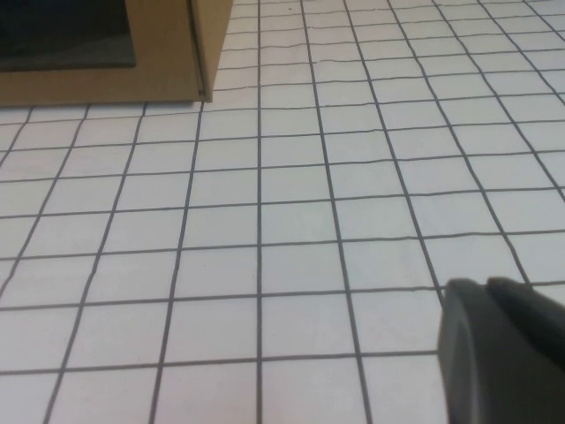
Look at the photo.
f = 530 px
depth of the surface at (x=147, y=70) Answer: ~41.7 centimeters
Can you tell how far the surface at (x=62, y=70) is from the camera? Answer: ~42.1 centimeters
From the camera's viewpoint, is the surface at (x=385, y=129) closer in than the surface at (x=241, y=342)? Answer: nope
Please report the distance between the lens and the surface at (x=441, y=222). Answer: ~32.1 centimeters
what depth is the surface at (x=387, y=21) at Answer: ~54.3 centimeters
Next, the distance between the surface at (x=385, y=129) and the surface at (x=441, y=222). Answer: ~10.5 centimeters
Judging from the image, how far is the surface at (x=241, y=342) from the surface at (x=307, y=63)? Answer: ~30.4 centimeters
